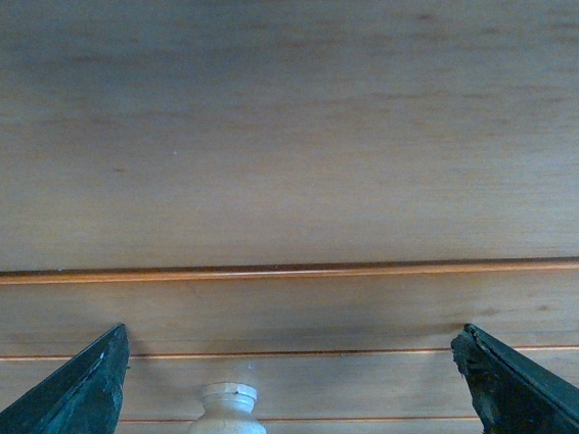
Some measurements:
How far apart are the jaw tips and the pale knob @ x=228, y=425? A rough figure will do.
43 mm
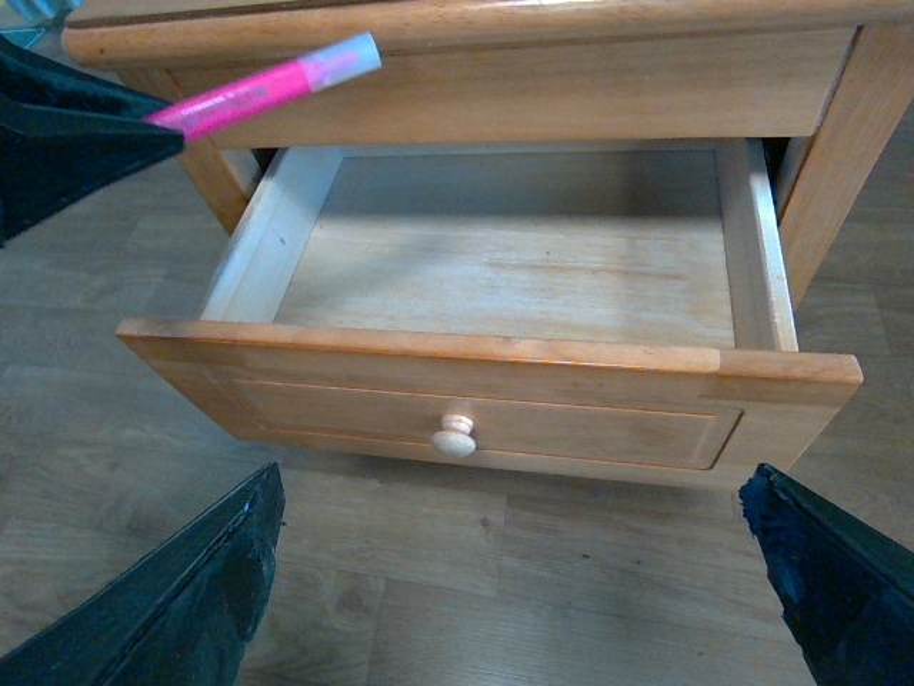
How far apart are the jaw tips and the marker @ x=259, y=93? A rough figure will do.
188 mm
